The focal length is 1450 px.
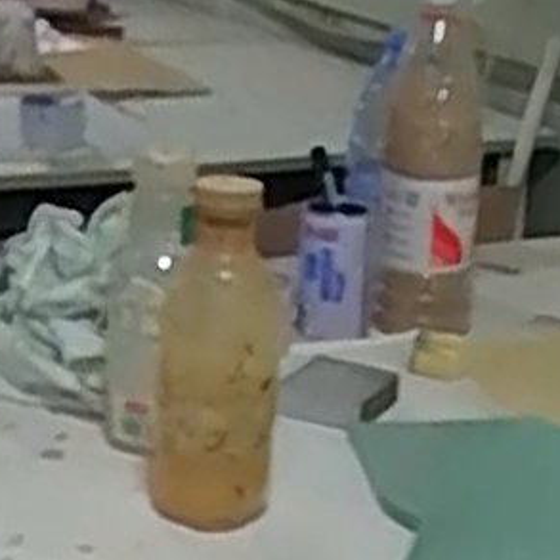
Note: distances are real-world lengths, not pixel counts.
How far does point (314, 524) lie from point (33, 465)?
0.198m

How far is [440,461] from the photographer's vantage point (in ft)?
3.115

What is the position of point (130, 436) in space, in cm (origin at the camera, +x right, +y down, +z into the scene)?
(-10.3, 10.9, 100.5)

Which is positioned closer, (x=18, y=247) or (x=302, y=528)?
(x=302, y=528)

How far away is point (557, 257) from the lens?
1.639 m

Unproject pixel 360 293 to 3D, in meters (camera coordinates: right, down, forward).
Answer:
(0.072, 0.012, 1.290)

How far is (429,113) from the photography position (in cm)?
125.2

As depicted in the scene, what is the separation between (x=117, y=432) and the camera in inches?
39.79

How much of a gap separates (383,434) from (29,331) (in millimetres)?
277

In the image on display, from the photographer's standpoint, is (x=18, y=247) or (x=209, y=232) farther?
(x=18, y=247)

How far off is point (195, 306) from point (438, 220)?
0.422 metres

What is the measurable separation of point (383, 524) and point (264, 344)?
0.492 feet

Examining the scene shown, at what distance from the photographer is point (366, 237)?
133.6 centimetres

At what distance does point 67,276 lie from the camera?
1.125 m

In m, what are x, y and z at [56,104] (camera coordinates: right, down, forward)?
(-0.306, -0.240, 2.036)

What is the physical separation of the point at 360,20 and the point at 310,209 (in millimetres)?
1364

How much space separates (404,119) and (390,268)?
0.137 m

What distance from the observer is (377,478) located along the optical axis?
97.8cm

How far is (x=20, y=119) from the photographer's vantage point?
2.033 m

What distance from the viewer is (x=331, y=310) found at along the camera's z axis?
1.274 metres
